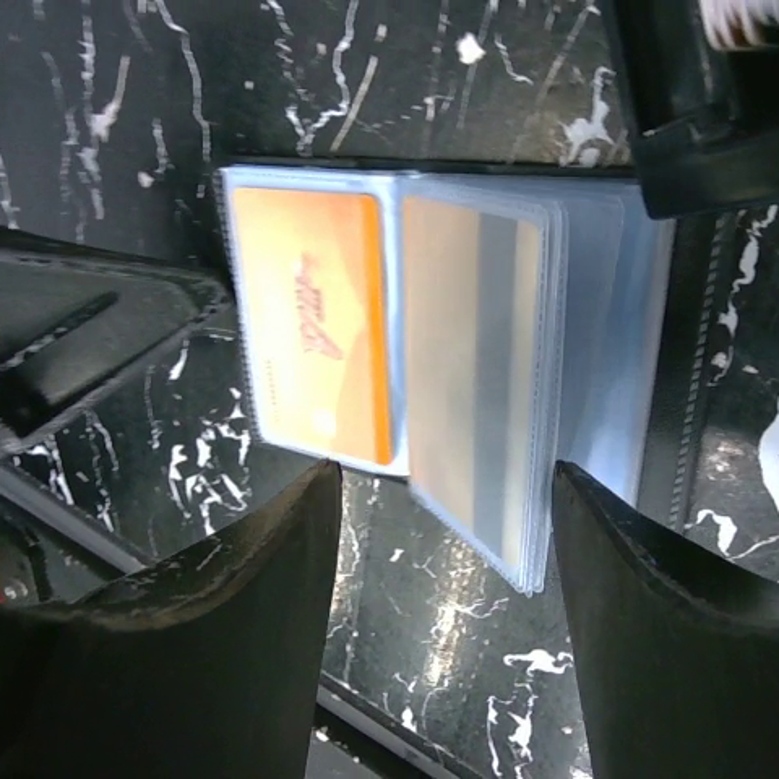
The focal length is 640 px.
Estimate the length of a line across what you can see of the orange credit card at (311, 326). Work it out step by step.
Actual size ≈ 8.7 cm
Opposite edges: (304, 191), (318, 452)
Size in the image = √((318 − 304)² + (452 − 191)²) = 261 px
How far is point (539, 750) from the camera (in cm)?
23.7
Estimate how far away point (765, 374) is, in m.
0.149
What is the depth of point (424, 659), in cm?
25.0
